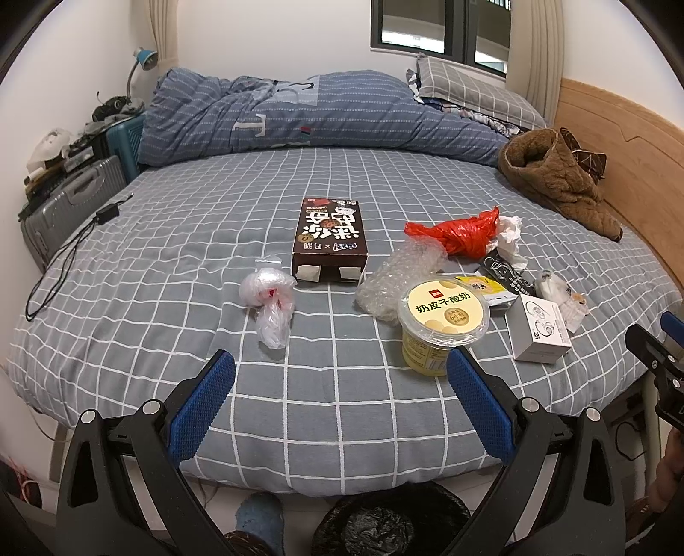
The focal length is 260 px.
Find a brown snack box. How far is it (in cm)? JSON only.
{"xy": [330, 240], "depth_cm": 32.9}
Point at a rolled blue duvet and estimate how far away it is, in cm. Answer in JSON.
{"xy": [299, 116], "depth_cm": 77.2}
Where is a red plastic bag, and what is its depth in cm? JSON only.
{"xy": [462, 235], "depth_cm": 35.1}
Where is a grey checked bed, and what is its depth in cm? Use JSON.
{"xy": [299, 406], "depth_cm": 21.4}
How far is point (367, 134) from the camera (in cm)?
82.2
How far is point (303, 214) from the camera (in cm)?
37.2
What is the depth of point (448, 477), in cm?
20.0
